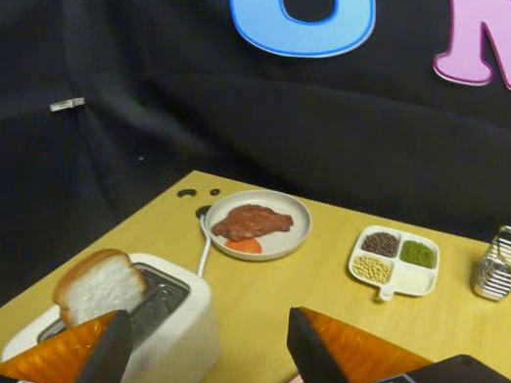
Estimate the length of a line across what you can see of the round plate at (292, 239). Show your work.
Physical size ≈ 21.7 cm
Edges: (201, 225), (310, 225)
Apparent size = 310 - 201 = 109 px
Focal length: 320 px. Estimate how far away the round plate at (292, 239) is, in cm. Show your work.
Depth = focal length × physical size / apparent size = 320 × 21.7 / 109 = 63.7 cm
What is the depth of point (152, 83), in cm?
82.1
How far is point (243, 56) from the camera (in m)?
0.65
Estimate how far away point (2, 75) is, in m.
0.64
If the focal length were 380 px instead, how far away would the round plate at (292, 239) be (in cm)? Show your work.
Depth = focal length × physical size / apparent size = 380 × 21.7 / 109 = 75.7 cm
